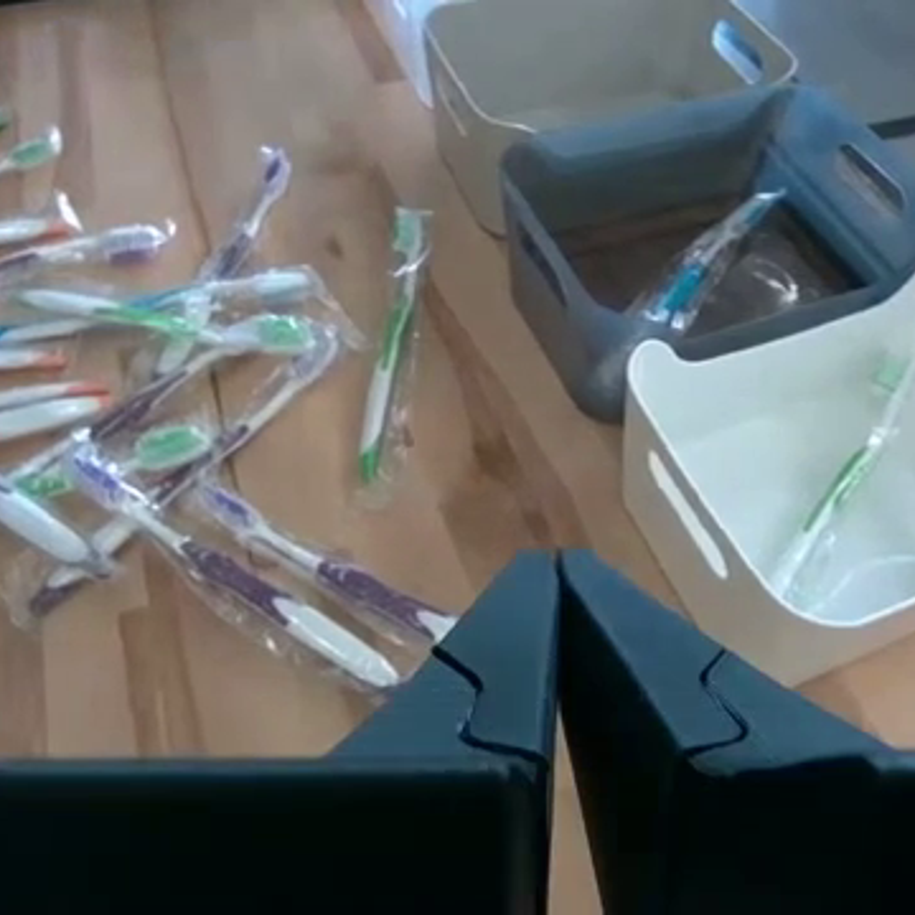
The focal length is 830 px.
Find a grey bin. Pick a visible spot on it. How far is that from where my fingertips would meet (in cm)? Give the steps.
Where the fingertips would meet: at (571, 589), depth: about 10.9 cm
Grey bin: at (623, 186), depth: about 45.4 cm
Forward = object depth - fingertip depth = 45.4 - 10.9 = 34.5 cm
Right of the fingertips: about 6.3 cm
Down from the fingertips: about -16.3 cm
Distance = sqrt(forward^2 + right^2 + down^2) = sqrt(34.5^2 + 6.3^2 + (-16.3)^2) = 38.7 cm
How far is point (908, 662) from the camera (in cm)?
34.1
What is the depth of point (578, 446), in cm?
40.4
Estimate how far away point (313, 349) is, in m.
0.433
